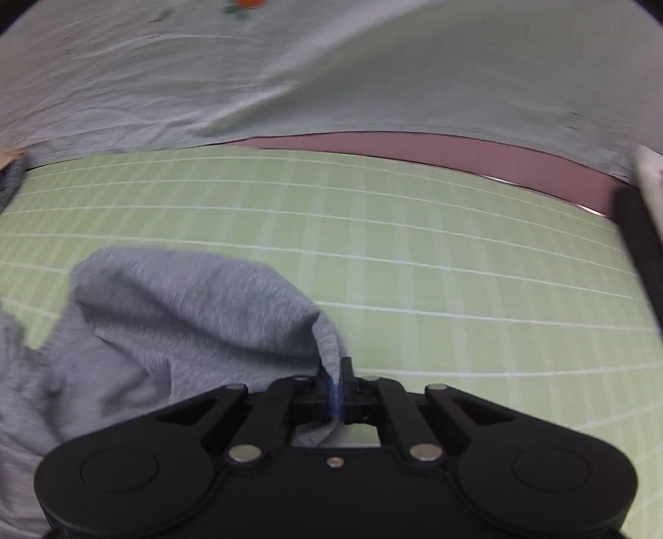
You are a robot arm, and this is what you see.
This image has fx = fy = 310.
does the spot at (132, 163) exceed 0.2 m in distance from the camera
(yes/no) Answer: Yes
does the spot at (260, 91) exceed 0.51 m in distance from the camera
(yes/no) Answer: No
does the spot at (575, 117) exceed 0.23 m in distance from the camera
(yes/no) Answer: Yes
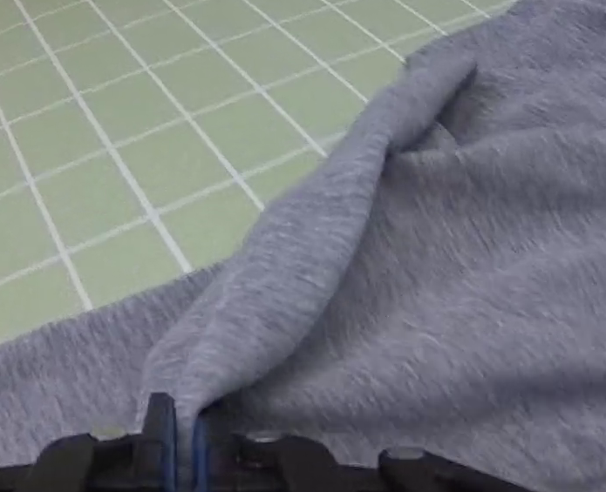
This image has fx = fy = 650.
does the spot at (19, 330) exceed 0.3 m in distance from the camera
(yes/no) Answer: No
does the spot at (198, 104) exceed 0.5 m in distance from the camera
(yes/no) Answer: No
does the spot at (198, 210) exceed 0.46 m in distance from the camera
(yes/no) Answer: No
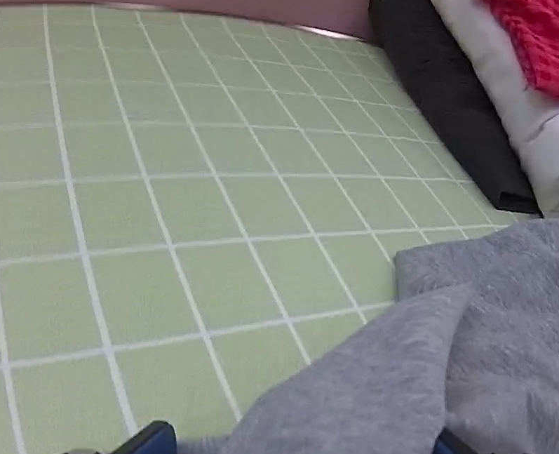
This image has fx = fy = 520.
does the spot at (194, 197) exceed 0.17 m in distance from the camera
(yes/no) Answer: Yes
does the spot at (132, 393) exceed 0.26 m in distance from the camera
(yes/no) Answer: No
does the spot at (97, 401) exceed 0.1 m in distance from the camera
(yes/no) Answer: Yes
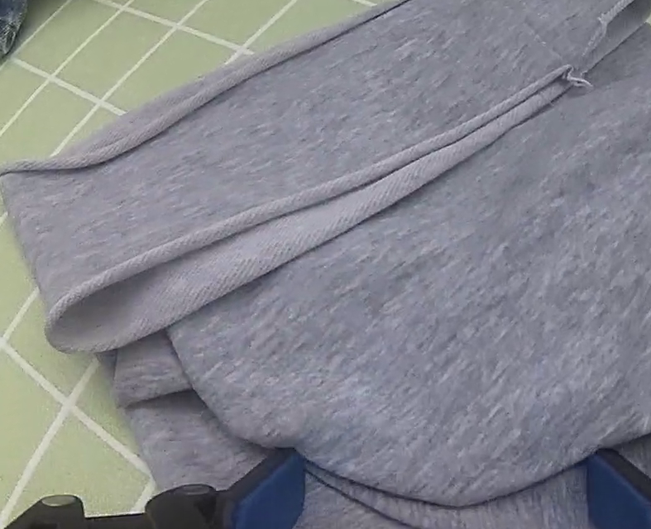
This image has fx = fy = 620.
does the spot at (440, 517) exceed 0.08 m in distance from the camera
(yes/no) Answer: Yes
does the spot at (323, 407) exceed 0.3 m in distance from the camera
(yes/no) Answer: No
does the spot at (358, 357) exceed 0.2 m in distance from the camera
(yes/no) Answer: No
